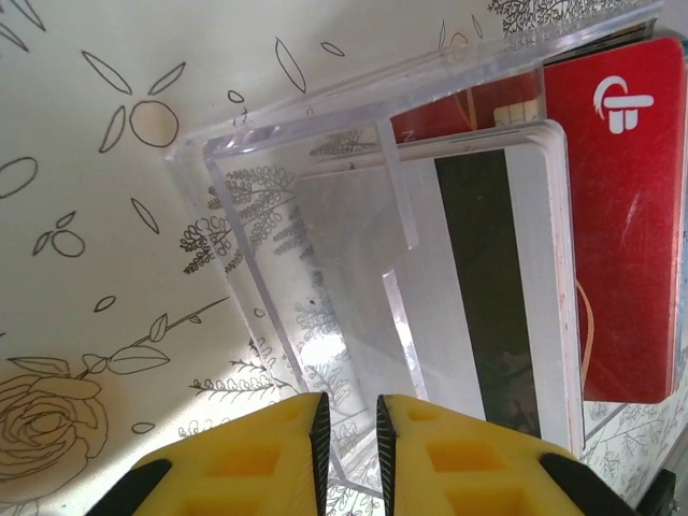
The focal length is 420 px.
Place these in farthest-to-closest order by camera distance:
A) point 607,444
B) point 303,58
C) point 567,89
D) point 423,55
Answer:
point 607,444
point 423,55
point 303,58
point 567,89

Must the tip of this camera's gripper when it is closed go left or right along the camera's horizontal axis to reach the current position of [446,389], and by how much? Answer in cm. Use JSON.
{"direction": "right", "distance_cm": 2.3}

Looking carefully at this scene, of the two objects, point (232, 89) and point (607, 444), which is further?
point (607, 444)

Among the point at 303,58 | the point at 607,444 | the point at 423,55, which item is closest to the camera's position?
the point at 303,58

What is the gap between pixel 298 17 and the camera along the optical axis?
0.099 metres

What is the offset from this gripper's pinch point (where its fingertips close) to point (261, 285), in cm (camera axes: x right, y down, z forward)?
(-2.3, -2.8, 1.0)

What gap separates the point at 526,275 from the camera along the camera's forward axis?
81 mm

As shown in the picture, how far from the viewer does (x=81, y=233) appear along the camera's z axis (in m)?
0.079

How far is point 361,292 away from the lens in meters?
0.103

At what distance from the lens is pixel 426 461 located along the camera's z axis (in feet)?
0.202

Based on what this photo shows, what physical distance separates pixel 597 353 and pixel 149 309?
0.344 ft

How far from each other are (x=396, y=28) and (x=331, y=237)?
0.064 m

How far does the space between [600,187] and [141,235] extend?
94mm

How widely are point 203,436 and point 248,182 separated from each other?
5.5cm

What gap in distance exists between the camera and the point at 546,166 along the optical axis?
71 mm

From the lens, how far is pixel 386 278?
95 millimetres

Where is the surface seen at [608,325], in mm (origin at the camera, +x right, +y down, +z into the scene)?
(61, 16, 97)

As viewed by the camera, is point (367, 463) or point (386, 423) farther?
point (367, 463)

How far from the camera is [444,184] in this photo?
78mm

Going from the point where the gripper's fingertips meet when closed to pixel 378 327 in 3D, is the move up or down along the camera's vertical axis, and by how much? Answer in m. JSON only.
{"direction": "up", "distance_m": 0.017}

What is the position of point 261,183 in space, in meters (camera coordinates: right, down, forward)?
(-0.020, -0.018, 0.099)

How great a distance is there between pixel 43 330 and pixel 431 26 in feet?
0.414

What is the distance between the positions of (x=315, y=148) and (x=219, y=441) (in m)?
0.069

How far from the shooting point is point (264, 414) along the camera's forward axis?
78 mm

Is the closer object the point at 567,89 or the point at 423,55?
the point at 567,89

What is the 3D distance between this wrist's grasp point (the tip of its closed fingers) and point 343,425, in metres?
0.039

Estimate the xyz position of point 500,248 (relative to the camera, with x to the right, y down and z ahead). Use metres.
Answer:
(0.029, -0.002, 0.081)
